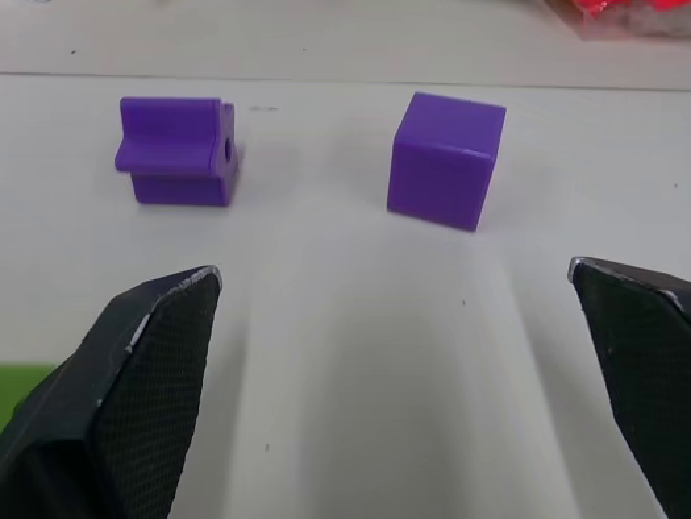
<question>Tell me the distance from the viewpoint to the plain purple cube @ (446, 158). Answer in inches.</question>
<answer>Around 6.2 in.</answer>
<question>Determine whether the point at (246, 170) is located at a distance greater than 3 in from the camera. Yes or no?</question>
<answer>Yes.</answer>
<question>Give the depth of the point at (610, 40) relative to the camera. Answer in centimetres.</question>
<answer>It's 29.3 cm away.</answer>
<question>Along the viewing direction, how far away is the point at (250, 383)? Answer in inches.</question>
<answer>The camera is 5.4 in from the point at (250, 383).</answer>
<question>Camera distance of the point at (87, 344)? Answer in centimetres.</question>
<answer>About 6.8 cm.</answer>
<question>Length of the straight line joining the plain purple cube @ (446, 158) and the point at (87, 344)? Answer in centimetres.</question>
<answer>They're about 11.7 cm apart.</answer>
